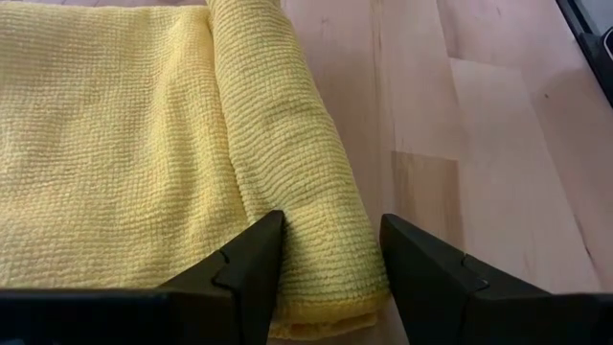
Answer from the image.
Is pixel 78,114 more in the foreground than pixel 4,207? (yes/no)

no

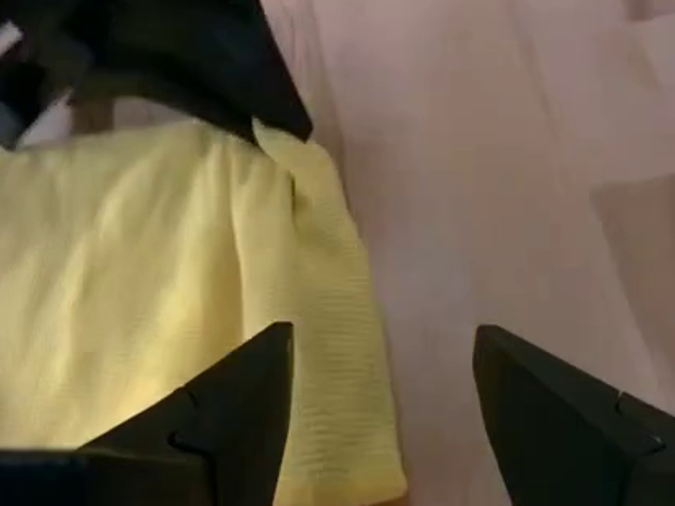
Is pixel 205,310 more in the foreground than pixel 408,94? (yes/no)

yes

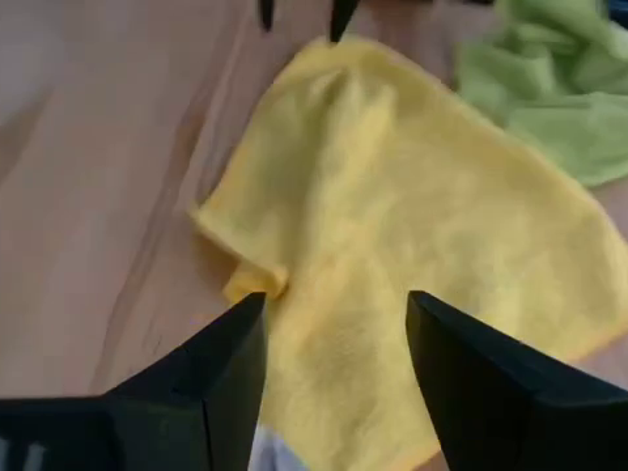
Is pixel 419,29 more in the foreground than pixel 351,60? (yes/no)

no

